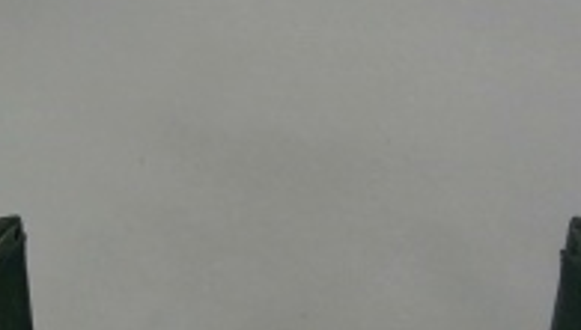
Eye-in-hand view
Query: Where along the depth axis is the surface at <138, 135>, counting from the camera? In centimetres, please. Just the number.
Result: 18.0
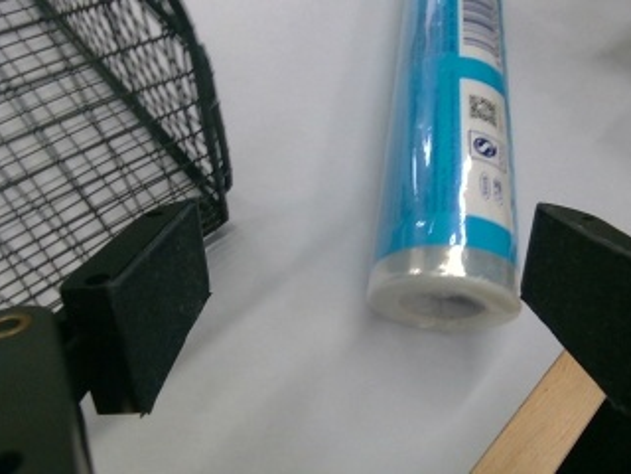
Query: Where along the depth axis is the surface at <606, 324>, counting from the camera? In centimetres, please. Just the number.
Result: 7.7
